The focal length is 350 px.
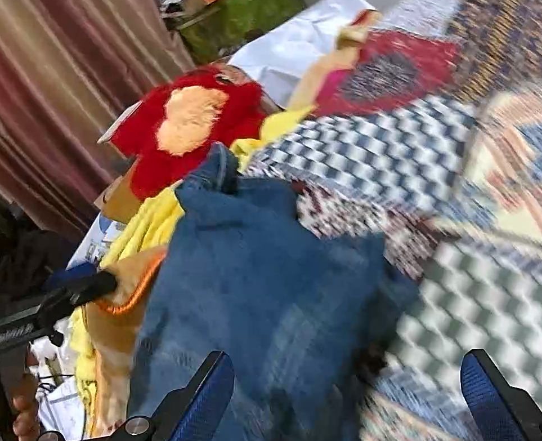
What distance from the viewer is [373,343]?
219 mm

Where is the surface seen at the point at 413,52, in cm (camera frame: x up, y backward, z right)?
(24.9, -42.5, 18.9)

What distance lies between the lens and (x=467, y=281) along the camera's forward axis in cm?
19.7

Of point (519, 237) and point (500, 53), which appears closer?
point (519, 237)

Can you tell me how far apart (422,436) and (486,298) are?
0.321ft

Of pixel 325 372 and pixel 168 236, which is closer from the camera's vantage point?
pixel 325 372

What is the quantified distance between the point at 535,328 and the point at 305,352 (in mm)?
143

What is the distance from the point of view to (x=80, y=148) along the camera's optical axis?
1.440 meters

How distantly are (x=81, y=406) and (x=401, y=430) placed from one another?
528 millimetres

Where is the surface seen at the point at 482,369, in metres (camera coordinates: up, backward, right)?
(-0.045, -0.083, 0.063)

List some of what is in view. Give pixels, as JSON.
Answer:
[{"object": "striped curtain", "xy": [3, 48]}]

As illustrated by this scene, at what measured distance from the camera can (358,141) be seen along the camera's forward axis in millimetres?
338

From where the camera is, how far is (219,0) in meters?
1.218

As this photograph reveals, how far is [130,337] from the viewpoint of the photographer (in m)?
0.346

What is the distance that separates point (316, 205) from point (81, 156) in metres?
1.504

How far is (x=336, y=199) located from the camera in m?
0.335

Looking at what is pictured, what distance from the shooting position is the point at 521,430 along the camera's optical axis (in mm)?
54

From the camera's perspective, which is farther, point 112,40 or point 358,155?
point 112,40
